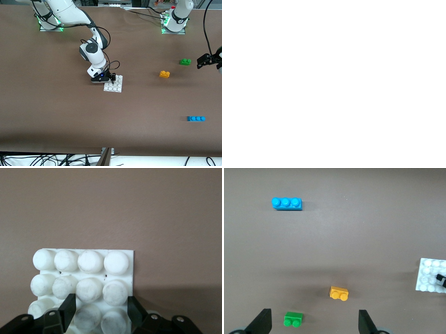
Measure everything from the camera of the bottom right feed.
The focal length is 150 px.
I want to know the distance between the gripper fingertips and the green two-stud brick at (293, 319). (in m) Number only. 0.416
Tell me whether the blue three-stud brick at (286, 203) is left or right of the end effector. left
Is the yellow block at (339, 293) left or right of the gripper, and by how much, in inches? right: 2.4
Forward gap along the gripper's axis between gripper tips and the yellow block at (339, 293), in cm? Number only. 35.4
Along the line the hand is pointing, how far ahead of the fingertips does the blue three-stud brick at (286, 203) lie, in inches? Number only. 13.0
